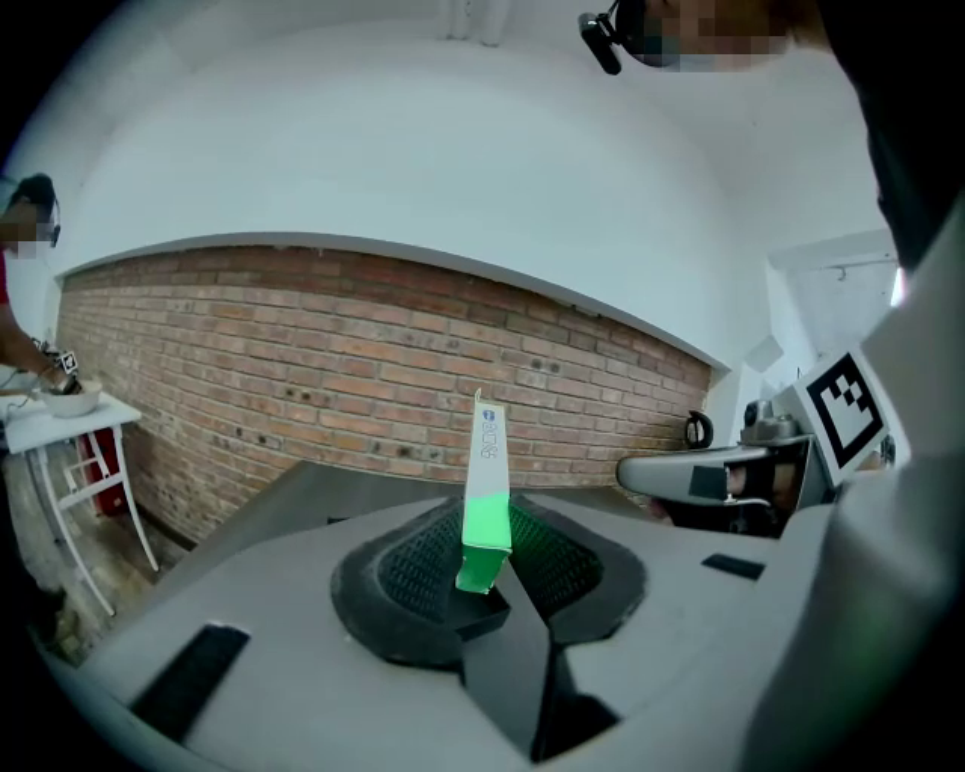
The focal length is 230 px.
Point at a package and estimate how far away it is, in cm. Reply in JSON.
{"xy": [486, 490], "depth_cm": 11.4}
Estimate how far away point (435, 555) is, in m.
0.08
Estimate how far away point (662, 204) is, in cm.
68.9
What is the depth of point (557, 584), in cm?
6.7
